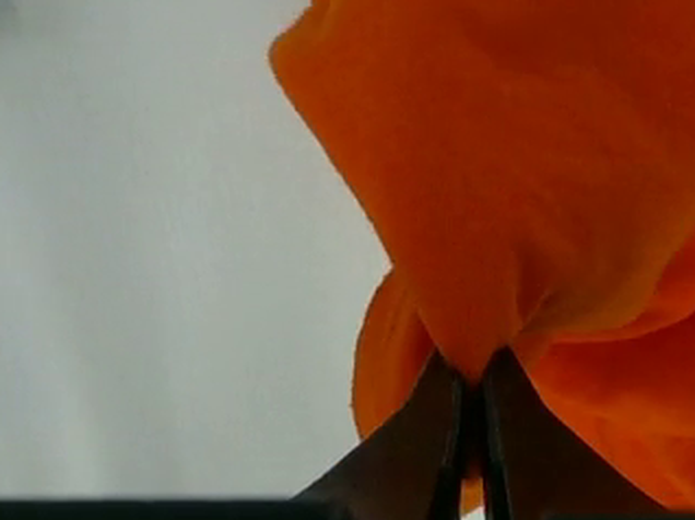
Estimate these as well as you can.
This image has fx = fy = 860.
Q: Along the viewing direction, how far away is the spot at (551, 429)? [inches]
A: about 4.0 inches
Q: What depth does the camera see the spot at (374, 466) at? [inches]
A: about 3.6 inches
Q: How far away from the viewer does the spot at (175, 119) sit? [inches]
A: about 12.4 inches
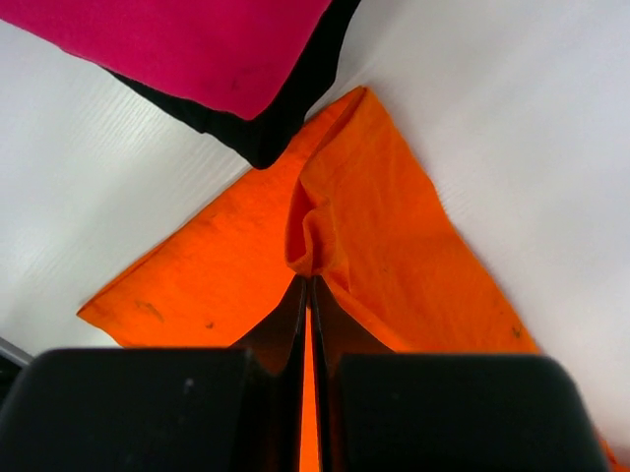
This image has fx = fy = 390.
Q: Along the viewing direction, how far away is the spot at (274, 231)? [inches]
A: about 11.1 inches
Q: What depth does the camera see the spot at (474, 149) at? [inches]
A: about 9.7 inches
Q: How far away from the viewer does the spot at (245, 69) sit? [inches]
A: about 5.8 inches
